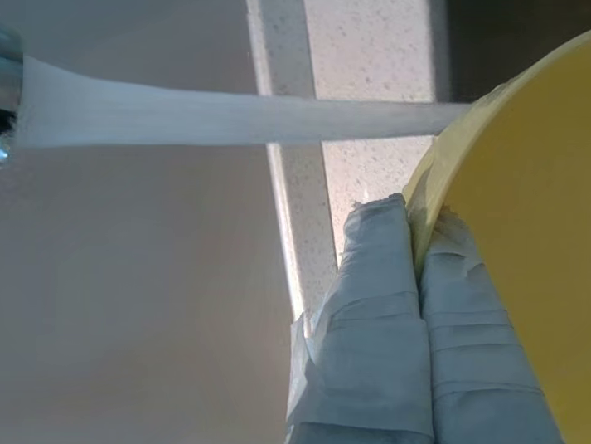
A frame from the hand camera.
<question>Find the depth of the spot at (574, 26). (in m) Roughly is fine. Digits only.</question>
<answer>0.37</answer>
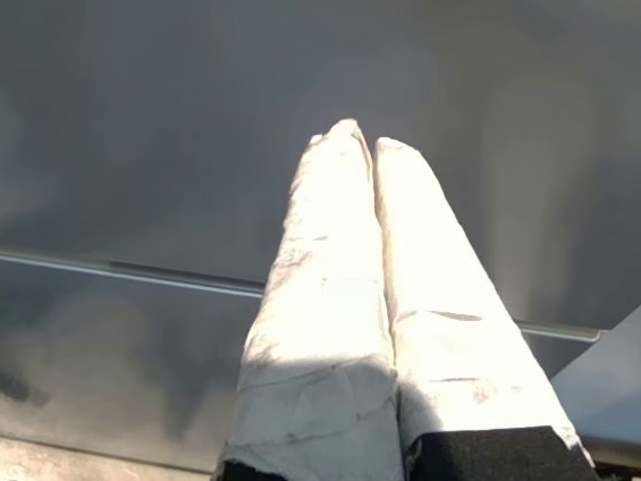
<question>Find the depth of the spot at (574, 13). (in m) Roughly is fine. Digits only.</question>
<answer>0.18</answer>
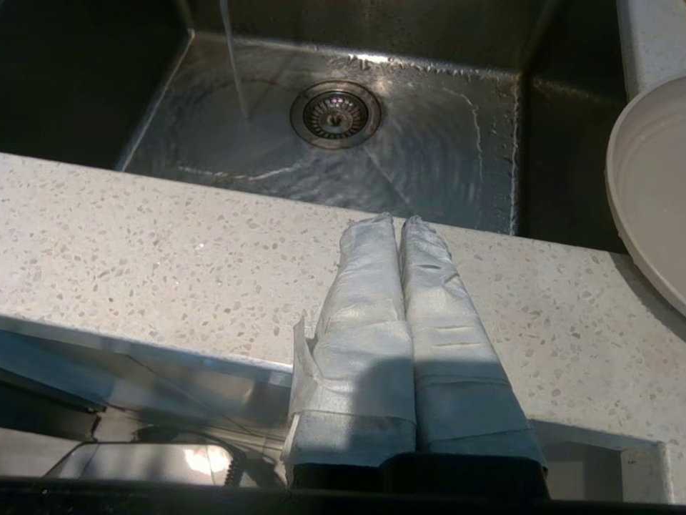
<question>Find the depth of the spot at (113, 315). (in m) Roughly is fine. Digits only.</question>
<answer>0.24</answer>
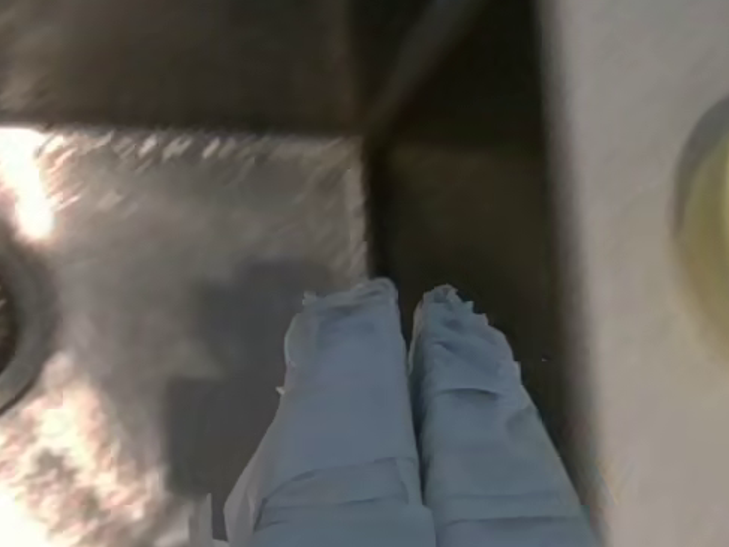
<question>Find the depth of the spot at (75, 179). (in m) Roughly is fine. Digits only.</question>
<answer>0.54</answer>
